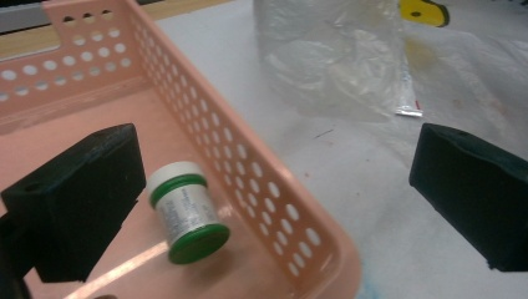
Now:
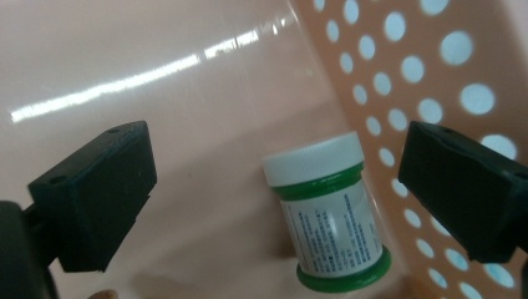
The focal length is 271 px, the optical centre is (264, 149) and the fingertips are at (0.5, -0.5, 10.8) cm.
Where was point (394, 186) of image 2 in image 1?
[237, 194]
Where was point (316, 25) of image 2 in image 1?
[174, 112]
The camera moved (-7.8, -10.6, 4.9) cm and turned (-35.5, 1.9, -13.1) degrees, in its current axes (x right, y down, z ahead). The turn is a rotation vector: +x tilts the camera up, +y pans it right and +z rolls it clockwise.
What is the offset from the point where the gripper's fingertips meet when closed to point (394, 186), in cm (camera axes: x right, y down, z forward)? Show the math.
Match in image 1: (237, 194)
Lens distortion: small
Corrected for the turn = (237, 194) rotated by (35.5, -1.9, 13.1) degrees = (235, 8)
Shift in y = 8 − 186 = -178 px
Pixels from centre = 8 − 149 = -141 px
Depth = (focal length × move down − pixels from centre × move ahead) / shift = (271 × (-10.6) − (-141) × 4.9) / (-178) = (-2872.6 − (-690.9)) / (-178) = -2181.7 / (-178) = 12.3 cm
Right of the camera = (x − centre x) × depth / focal length = (394 − 264) × 12.3 / 271 = 5.9 cm
Down from the camera = (y − centre y) × depth / focal length = (186 − 149) × 12.3 / 271 = 1.7 cm
Offset = (right, down, depth) − fingertips = (5.9, 1.7, 12.3) − (0.5, -0.5, 10.8) = (5.4, 2.2, 1.5) cm
Would closing now pinch that exact spot? no
